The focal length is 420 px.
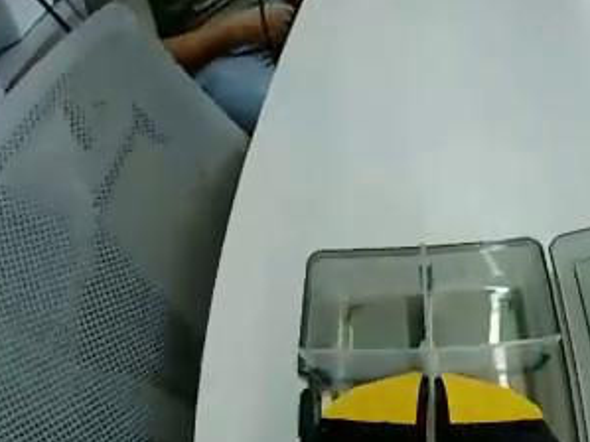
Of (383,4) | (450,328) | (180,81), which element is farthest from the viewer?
(383,4)

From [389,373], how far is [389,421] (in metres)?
0.085

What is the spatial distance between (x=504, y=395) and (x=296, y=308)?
162 mm

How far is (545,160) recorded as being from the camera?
250 mm

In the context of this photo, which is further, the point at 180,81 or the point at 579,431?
the point at 180,81

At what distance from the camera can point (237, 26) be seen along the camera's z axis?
2.723ft

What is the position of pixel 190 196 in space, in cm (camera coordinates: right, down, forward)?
(-7.9, -1.7, 30.4)

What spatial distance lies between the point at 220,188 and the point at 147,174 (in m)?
0.065

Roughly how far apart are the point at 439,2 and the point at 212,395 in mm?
446

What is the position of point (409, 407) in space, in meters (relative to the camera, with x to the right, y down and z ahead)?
(0.026, 0.047, 0.095)

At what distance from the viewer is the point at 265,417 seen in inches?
8.36

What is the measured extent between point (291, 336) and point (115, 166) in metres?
0.159

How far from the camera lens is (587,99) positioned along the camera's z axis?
27.0 centimetres

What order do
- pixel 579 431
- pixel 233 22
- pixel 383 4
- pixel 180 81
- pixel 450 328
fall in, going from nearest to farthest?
pixel 579 431
pixel 450 328
pixel 180 81
pixel 383 4
pixel 233 22

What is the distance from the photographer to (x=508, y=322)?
197 millimetres

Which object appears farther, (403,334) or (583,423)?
(403,334)

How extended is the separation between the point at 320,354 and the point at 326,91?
251 millimetres

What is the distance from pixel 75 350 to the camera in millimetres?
221

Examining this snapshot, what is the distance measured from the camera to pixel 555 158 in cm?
24.8

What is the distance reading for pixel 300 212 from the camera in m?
0.286

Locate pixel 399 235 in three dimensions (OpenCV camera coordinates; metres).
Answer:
(0.064, 0.009, 0.252)

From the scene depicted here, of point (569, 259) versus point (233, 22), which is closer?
point (569, 259)

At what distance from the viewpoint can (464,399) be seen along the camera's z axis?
0.094m
